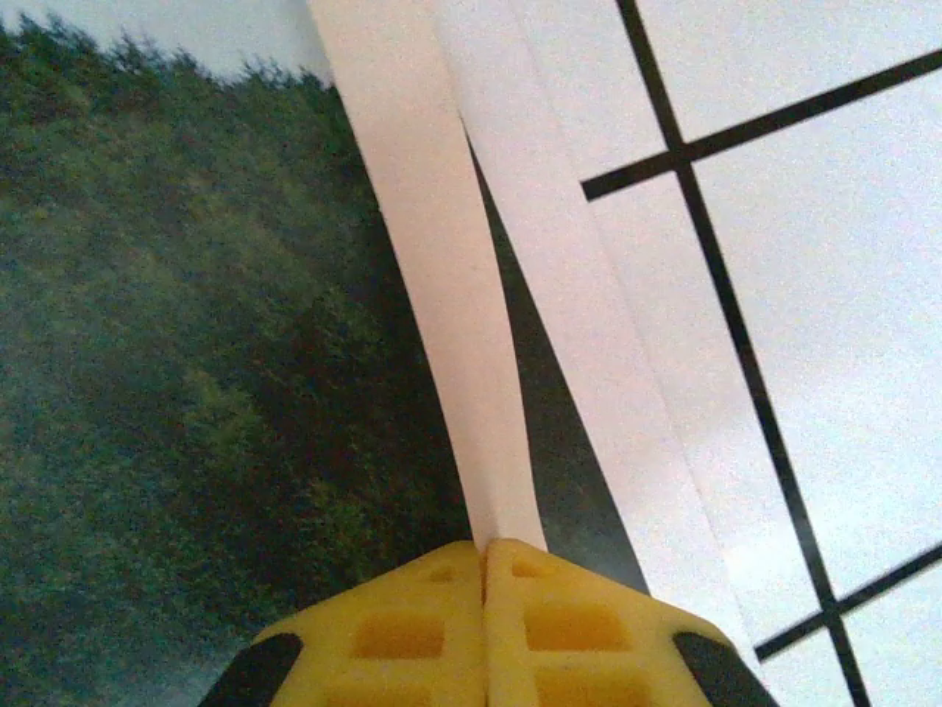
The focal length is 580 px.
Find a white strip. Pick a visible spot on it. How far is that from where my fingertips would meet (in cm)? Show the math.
Where the fingertips would meet: pixel (483, 574), depth ~ 9.3 cm
White strip: pixel (384, 52), depth ~ 8.6 cm
Forward = object depth - fingertip depth = 8.6 - 9.3 = -0.7 cm
Right of the fingertips ~ -1.5 cm
Down from the fingertips ~ -8.0 cm
Distance = sqrt(forward**2 + right**2 + down**2) = sqrt((-0.7)**2 + (-1.5)**2 + (-8.0)**2) = 8.2 cm
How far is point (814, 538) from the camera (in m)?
0.119
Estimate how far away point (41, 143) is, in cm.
8.7
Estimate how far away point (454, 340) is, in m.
0.090
